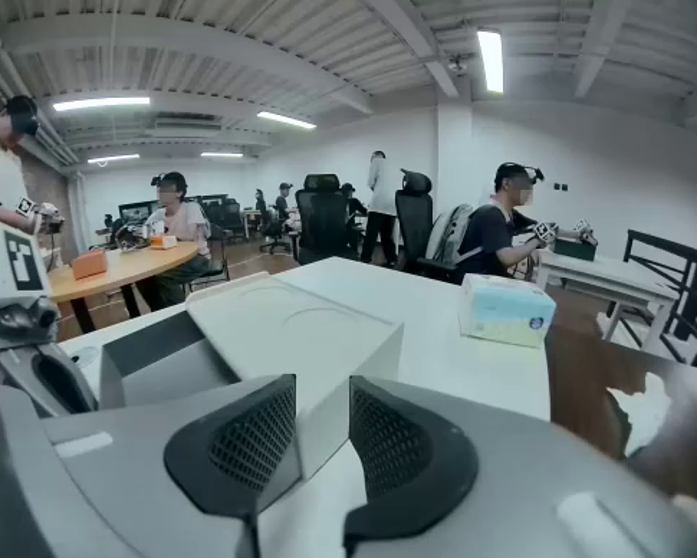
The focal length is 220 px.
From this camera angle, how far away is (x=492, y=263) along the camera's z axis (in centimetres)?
107.6

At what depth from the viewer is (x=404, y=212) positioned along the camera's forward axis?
4.395 ft

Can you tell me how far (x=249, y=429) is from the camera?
0.067 m

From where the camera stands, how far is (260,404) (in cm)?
7.4

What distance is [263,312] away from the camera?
0.806 feet

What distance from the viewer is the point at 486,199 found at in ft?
9.201

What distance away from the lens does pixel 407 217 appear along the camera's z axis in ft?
4.431

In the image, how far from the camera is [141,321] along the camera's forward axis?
0.333 m
